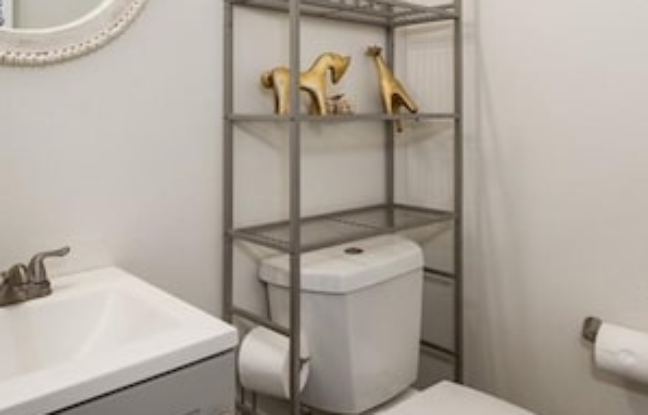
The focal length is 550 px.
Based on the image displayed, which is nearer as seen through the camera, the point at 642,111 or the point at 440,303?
the point at 642,111

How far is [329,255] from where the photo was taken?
137 centimetres

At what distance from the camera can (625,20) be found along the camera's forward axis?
1309 millimetres

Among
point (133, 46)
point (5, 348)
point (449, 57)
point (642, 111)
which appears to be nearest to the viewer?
point (5, 348)

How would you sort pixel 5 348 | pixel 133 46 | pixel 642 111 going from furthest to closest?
1. pixel 642 111
2. pixel 133 46
3. pixel 5 348

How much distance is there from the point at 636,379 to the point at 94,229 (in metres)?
1.21

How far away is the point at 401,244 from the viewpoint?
147 centimetres

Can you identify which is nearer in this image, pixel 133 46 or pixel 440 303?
pixel 133 46

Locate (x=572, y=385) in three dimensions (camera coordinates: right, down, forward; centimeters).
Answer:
(61, 43, 154)

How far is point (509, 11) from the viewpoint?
147 cm

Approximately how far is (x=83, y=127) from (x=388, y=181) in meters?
0.97

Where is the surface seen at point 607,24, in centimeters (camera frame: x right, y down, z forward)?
(67, -45, 133)

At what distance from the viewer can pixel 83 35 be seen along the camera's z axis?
99 cm

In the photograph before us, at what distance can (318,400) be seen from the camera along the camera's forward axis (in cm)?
135

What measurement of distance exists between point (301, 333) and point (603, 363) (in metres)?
0.69

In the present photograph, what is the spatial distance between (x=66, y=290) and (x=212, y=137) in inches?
18.0

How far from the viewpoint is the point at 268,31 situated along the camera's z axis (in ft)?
4.36

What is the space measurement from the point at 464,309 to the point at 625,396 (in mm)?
418

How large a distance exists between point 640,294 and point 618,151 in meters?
0.33

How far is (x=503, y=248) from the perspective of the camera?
1594mm

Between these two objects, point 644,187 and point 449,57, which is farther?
point 449,57

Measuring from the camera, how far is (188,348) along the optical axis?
805 millimetres

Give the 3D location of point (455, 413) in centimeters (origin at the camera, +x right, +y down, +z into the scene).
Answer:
(28, 44, 134)
